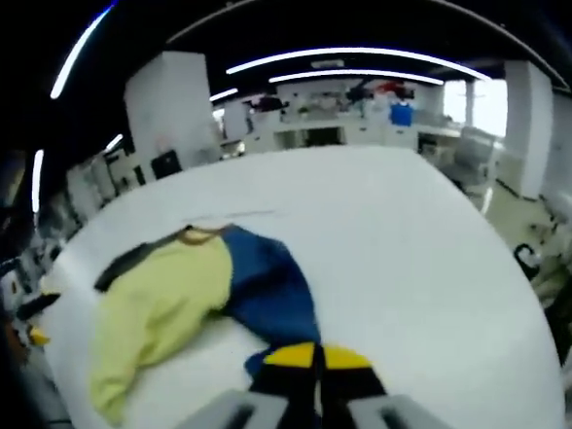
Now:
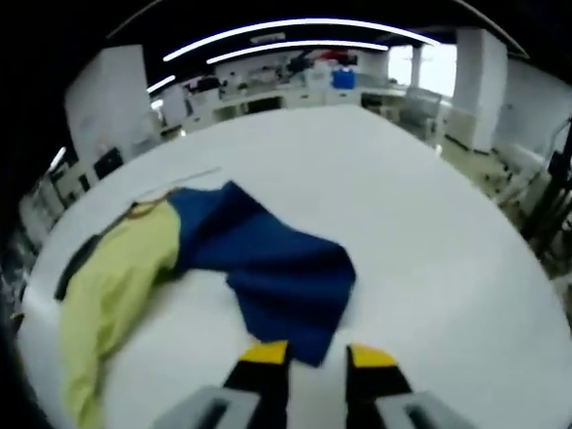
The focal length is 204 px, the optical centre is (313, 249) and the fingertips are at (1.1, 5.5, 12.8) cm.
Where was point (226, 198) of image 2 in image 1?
[276, 254]
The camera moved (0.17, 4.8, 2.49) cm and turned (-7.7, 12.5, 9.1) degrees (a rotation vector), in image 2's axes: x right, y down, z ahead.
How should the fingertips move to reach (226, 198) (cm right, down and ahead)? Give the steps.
In image 1: (276, 254)
Lens distortion: too large to triangulate
Depth by eye ~ 19.3 cm
Right of the camera ~ -9.1 cm
Down from the camera ~ -5.2 cm
From the fingertips = (right, down, depth) - fingertips = (-9.1, -5.2, 19.3) - (1.1, 5.5, 12.8) = (-10.2, -10.7, 6.5) cm
Is that point where the fingertips would close? no
